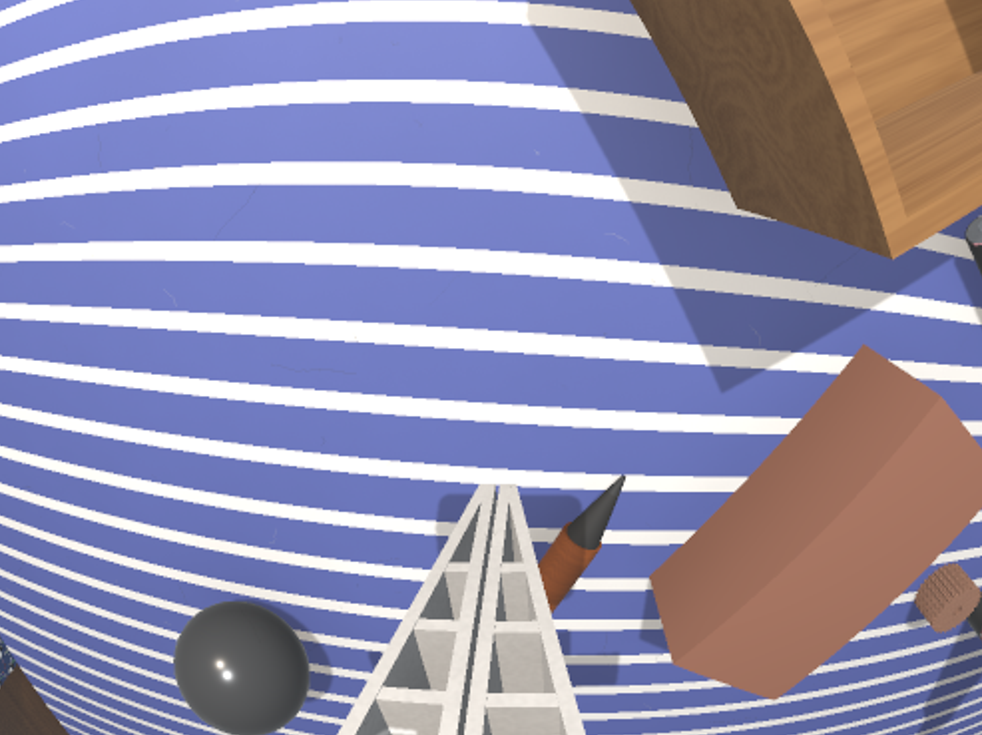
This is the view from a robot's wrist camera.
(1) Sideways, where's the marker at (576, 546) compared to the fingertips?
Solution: Right by 0.7 in.
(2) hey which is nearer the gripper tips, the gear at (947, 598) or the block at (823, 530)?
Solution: The block.
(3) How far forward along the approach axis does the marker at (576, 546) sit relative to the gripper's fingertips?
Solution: About 2.5 in.
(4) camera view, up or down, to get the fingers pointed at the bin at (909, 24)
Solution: Up.
